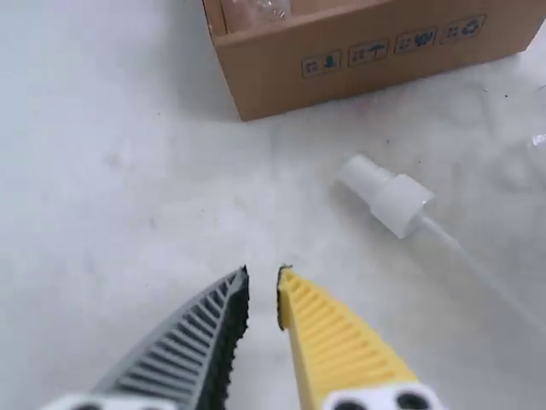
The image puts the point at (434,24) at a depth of 17.8 centimeters.
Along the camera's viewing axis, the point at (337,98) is 20.4 centimeters out.
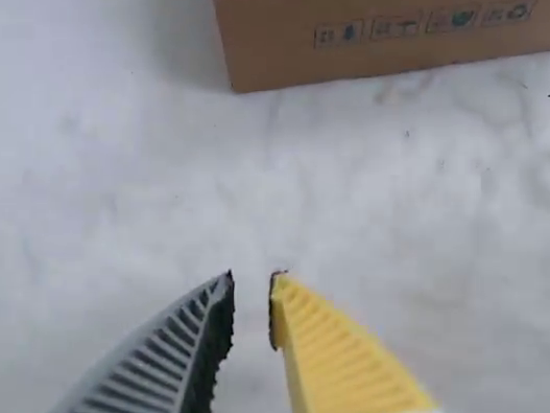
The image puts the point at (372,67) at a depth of 20.2 centimeters.
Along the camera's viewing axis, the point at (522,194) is 18.2 centimeters out.
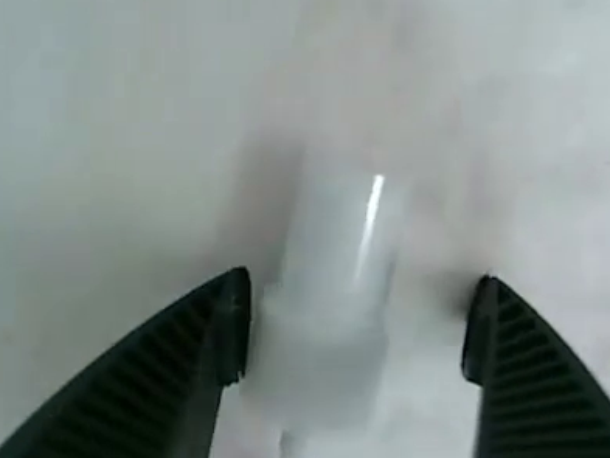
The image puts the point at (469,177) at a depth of 13.3 centimeters.
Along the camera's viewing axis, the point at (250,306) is 14.2 centimeters out.
